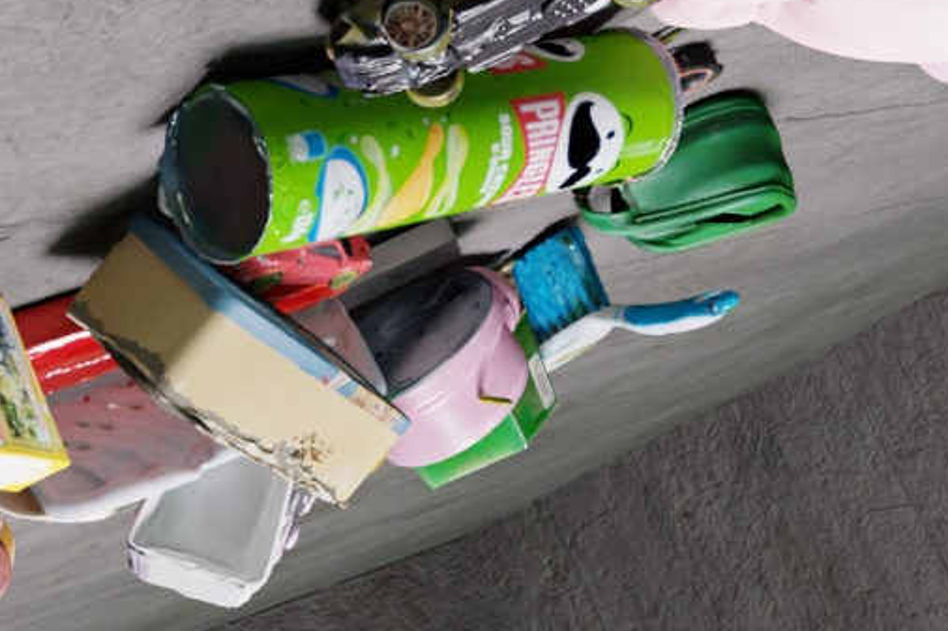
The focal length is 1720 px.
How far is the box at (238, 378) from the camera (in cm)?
79.2
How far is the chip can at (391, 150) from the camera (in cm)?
71.9
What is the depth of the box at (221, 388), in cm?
88.4
